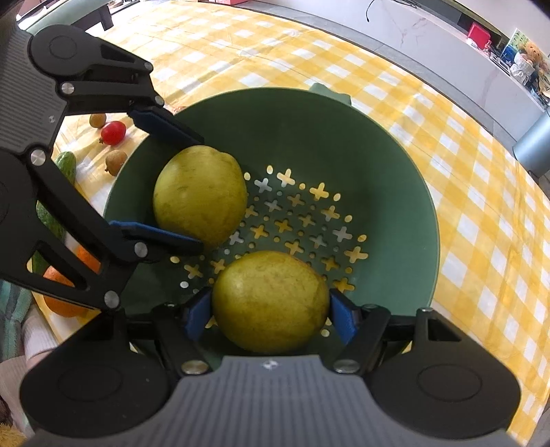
Prompt: please estimate depth for the surface at (359,254)
Round it.
Response: Seen from the camera, the surface at (359,254) lies at a depth of 20 cm.

Prompt: please estimate depth for the surface at (283,153)
Round it.
Response: Seen from the camera, the surface at (283,153) lies at a depth of 21 cm.

Prompt: please estimate depth for the surface at (84,98)
Round it.
Response: Seen from the camera, the surface at (84,98) lies at a depth of 9 cm.

Prompt: please estimate depth for the surface at (416,305)
Round it.
Response: Seen from the camera, the surface at (416,305) lies at a depth of 12 cm.

